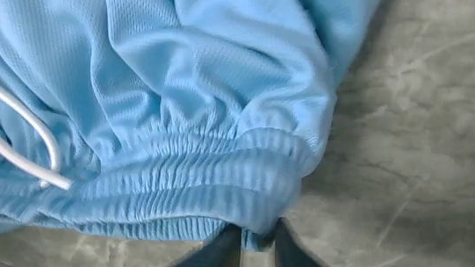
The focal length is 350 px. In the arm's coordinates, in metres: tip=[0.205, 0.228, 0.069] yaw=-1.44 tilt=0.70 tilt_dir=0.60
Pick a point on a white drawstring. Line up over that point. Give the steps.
White drawstring: at (48, 176)
Spot straight below the gripper: (256, 224)
Gap right in the picture ≈ -0.132 m
Gap up in the picture ≈ 0.008 m
Picture right, in the arm's axes = (cos(yaw), sin(yaw)) = (cos(-1.44), sin(-1.44)) = (0.130, -0.991)
Picture up, in the arm's axes = (-sin(yaw), cos(yaw)) = (0.991, 0.130)
Move = gap right × picture right + gap up × picture up = -0.132 × (0.130, -0.991) + 0.008 × (0.991, 0.130) = (-0.009, 0.132) m
Target = tip + move = (0.205, 0.228) + (-0.009, 0.132) = (0.196, 0.360) m
Length of the move = √((-0.009)² + 0.132²) = 0.132 m
Lined up before the move (within 0.02 m)? 0.132 ≥ 0.02, so no
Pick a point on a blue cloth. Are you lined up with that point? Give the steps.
Blue cloth: at (181, 89)
Spot straight below the gripper: (256, 224)
Gap right in the picture ≈ -0.046 m
Gap up in the picture ≈ 0.056 m
Picture right, in the arm's axes = (cos(yaw), sin(yaw)) = (cos(-1.44), sin(-1.44)) = (0.130, -0.991)
Picture up, in the arm's axes = (-sin(yaw), cos(yaw)) = (0.991, 0.130)
Move = gap right × picture right + gap up × picture up = -0.046 × (0.130, -0.991) + 0.056 × (0.991, 0.130) = (0.050, 0.053) m
Target = tip + move = (0.205, 0.228) + (0.050, 0.053) = (0.255, 0.281) m
Length of the move = √(0.050² + 0.053²) = 0.073 m
Lined up (within 0.02 m)? 0.073 ≥ 0.02, so no
